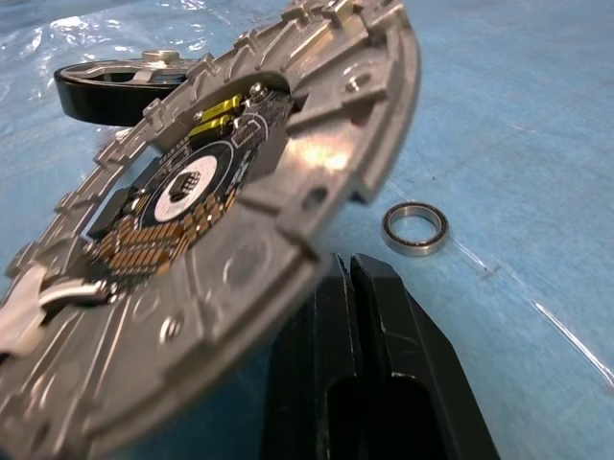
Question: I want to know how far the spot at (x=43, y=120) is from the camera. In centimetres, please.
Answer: Around 21.7 cm

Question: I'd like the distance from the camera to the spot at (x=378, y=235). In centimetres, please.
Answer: Around 12.7 cm

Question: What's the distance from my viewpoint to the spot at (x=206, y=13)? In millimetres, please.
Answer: Around 332 mm

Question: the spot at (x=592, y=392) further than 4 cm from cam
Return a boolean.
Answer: True

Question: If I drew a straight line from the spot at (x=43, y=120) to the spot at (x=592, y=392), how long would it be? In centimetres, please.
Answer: Around 27.2 cm

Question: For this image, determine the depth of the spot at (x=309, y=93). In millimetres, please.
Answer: Around 68 mm

